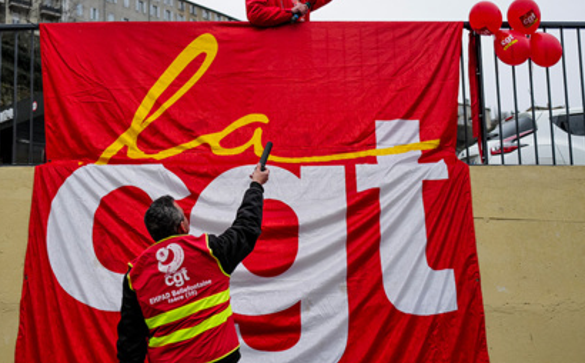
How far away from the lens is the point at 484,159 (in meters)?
4.32

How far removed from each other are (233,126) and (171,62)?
70cm

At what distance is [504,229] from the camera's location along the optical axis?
406 cm

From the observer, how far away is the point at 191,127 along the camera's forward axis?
13.3ft

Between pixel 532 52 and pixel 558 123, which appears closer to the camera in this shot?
pixel 532 52

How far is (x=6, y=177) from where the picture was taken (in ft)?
13.0

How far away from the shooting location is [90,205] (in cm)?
387

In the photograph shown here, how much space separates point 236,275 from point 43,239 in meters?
1.43

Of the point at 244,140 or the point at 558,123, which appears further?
the point at 558,123

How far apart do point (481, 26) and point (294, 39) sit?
4.68 ft

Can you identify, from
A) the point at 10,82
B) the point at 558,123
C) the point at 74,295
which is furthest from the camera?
the point at 10,82

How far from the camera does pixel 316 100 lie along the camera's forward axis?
415cm

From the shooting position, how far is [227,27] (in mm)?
4249

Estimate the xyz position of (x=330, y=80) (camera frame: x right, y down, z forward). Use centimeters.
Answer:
(28, -76, 419)

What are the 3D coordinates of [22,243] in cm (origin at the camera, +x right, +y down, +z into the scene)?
(-198, 45, 385)

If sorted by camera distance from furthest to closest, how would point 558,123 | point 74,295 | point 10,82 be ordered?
point 10,82 > point 558,123 > point 74,295

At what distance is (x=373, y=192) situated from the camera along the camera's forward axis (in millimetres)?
3978

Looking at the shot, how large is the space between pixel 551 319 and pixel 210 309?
8.52 ft

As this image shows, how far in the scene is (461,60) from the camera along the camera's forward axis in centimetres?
437

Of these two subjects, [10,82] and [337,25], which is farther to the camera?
[10,82]

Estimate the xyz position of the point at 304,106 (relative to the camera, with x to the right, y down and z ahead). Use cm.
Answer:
(9, -56, 413)

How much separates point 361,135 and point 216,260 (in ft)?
6.02

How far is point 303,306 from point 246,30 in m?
2.13
